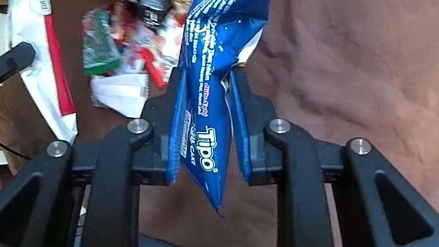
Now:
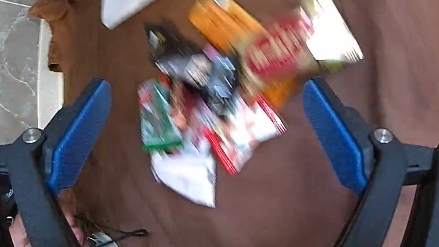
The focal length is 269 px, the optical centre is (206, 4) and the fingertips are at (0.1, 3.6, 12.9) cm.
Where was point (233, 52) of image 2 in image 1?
out of view
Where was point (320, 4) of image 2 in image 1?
out of view
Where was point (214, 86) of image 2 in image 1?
[150, 2]
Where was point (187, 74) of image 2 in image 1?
out of view
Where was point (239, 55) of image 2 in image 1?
out of view
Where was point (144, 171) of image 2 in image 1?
[83, 96]
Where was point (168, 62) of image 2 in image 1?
out of view
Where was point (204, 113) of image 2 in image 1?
[140, 32]
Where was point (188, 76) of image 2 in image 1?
out of view
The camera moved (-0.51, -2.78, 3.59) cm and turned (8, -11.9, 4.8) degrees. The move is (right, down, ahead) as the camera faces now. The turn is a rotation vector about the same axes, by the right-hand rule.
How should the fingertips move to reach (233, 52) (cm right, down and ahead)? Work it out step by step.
Match in image 1: out of view, so can't triangulate
Depth by eye ~ 19.6 cm
Right of the camera = (x - centre x) * depth / focal length = (233 - 206) * 19.6 / 269 = 2.0 cm
Down from the camera = (y - centre y) * depth / focal length = (52 - 4) * 19.6 / 269 = 3.5 cm
From the fingertips = (right, down, depth) - fingertips = (2.0, 3.5, 19.6) - (0.1, 3.6, 12.9) = (1.9, -0.1, 6.7) cm
Would the fingertips close on that exact spot? no
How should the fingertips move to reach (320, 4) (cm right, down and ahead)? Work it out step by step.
Match in image 1: out of view, so can't triangulate
Depth by eye ~ 16.9 cm
Right of the camera ~ 7.6 cm
Down from the camera ~ 0.0 cm
From the fingertips = (right, down, depth) - fingertips = (7.6, 0.0, 16.9) - (0.1, 3.6, 12.9) = (7.5, -3.6, 4.0) cm
Would the fingertips close on that exact spot? no
